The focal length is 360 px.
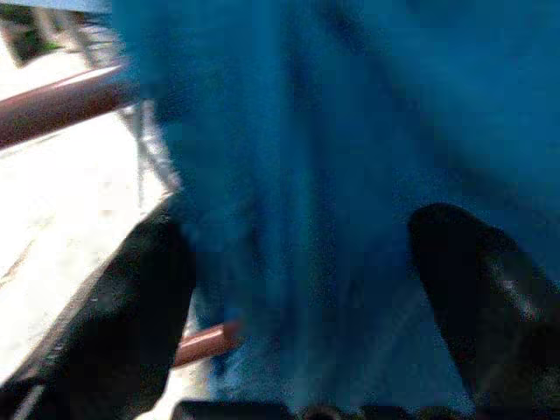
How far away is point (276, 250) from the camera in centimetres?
7.7

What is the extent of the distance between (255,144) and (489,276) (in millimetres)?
51

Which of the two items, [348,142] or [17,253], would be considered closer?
[348,142]

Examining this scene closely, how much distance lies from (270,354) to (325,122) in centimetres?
6.3

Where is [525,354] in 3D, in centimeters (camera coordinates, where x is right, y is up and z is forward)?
(4.1, -2.5, 6.0)

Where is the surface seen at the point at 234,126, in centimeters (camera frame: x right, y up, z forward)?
(-0.9, 1.5, 6.9)

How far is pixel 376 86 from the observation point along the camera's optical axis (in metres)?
0.080

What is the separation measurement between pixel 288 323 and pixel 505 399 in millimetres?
47

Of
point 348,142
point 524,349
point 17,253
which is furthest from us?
point 17,253

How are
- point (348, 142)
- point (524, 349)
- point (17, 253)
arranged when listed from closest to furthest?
1. point (524, 349)
2. point (348, 142)
3. point (17, 253)

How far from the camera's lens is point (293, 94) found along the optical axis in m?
0.072

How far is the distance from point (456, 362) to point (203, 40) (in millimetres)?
82

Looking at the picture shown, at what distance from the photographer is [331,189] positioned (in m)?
0.083

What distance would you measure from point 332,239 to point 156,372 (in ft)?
0.153

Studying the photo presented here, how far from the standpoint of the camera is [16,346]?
30.72 inches

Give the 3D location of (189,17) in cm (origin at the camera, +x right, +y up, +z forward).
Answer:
(-1.7, 3.5, 6.5)

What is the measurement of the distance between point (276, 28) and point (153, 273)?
0.051m

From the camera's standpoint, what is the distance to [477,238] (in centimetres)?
7.3

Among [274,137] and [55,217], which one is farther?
[55,217]

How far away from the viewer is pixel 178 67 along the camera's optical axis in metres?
0.067

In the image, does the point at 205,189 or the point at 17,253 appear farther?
the point at 17,253

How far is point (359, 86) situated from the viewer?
79 mm

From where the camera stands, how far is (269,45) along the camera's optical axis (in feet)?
0.221
